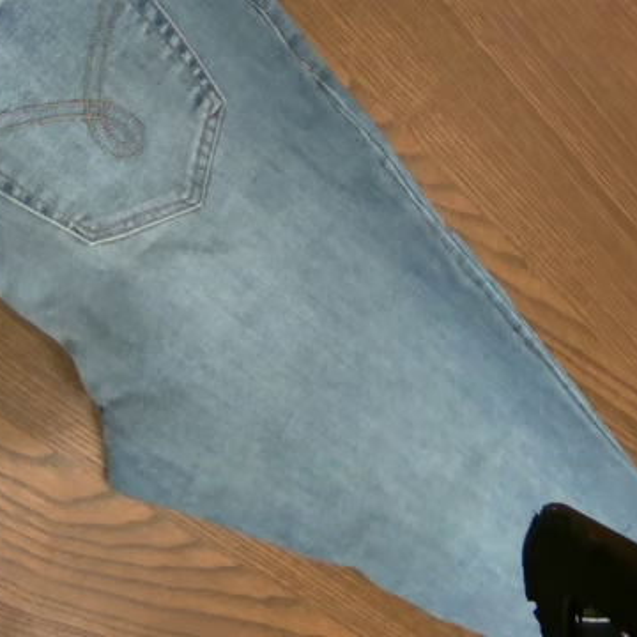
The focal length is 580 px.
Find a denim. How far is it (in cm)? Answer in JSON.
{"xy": [128, 151], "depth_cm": 31.4}
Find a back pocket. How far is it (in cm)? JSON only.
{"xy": [57, 94], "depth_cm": 29.9}
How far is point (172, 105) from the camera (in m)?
0.321
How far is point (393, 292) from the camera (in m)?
0.378
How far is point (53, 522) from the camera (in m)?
0.310
